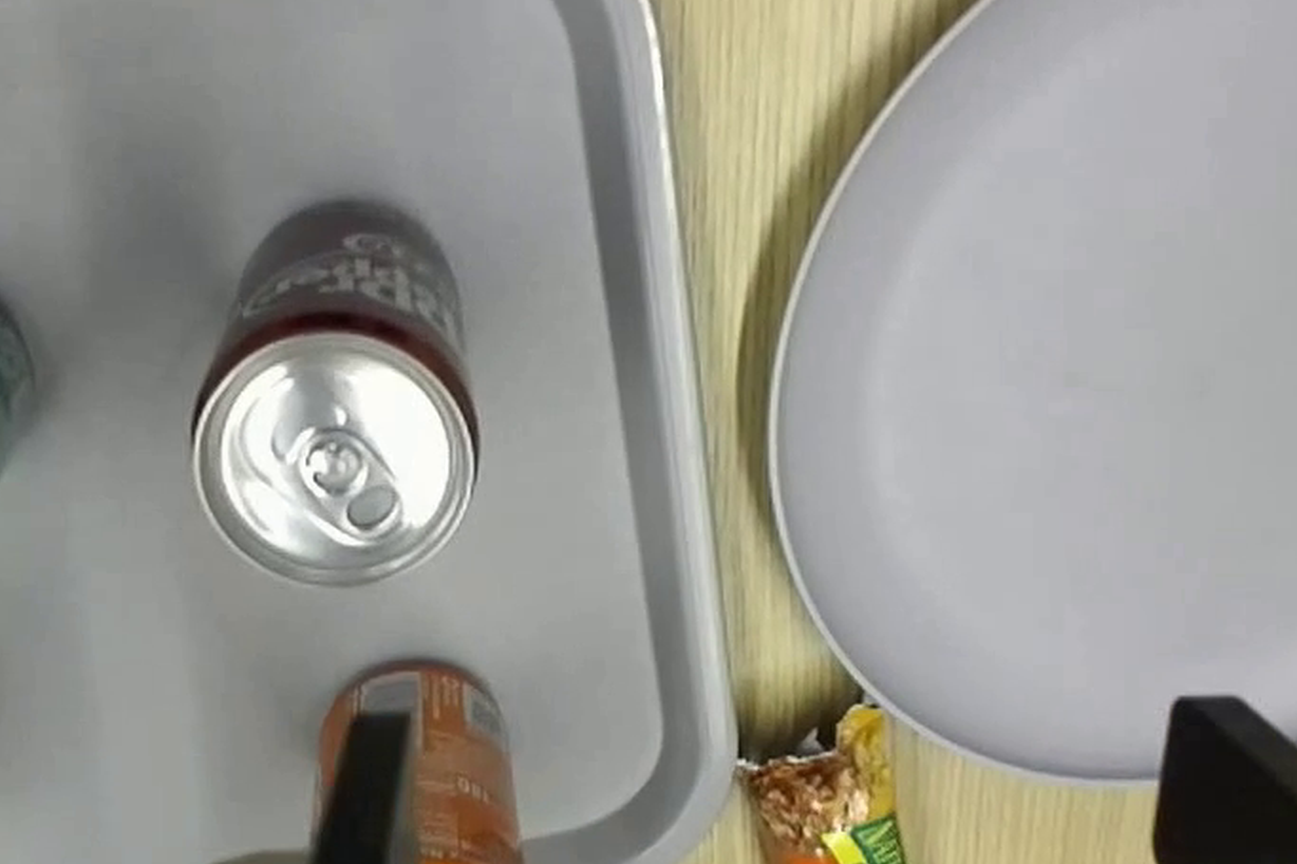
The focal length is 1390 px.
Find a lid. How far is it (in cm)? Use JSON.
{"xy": [335, 435], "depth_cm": 26.5}
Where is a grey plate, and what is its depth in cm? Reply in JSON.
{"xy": [1254, 293], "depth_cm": 38.2}
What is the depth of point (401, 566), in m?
0.28
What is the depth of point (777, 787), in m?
0.43
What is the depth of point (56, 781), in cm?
42.0
